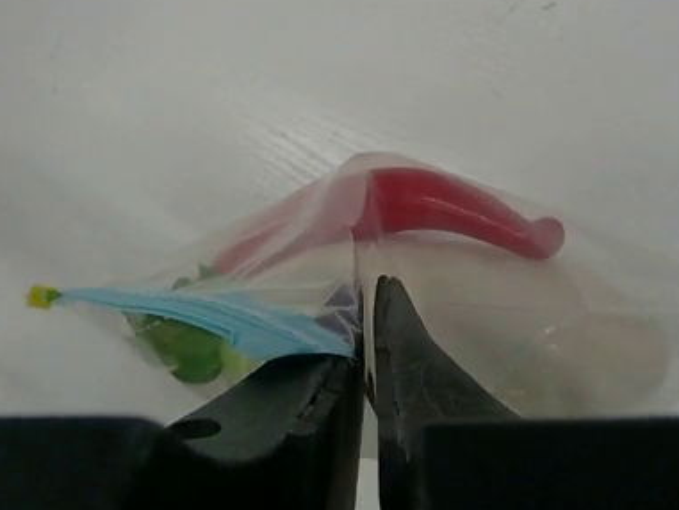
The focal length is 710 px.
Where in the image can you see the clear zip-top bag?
(606,329)

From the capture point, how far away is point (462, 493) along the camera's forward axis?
0.03 metres

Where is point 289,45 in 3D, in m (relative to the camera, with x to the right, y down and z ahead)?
(-0.028, -0.116, 0.388)

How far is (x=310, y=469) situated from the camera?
0.06m

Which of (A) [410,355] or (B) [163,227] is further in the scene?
(B) [163,227]

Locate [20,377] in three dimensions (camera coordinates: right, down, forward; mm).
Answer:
(-187, 71, 434)

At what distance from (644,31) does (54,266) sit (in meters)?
0.35

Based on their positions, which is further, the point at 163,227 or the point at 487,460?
the point at 163,227

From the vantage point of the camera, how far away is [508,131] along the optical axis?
334 millimetres

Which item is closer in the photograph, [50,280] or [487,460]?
[487,460]

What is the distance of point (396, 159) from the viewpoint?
1.167ft

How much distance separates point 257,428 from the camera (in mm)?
77

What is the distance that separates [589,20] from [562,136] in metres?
0.06

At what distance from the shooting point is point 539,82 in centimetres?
33.0

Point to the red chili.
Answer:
[446,207]

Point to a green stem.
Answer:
[188,348]

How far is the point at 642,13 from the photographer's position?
314mm

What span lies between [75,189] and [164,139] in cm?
6.7

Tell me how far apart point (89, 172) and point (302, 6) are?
162 mm

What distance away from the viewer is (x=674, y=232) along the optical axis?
0.30m
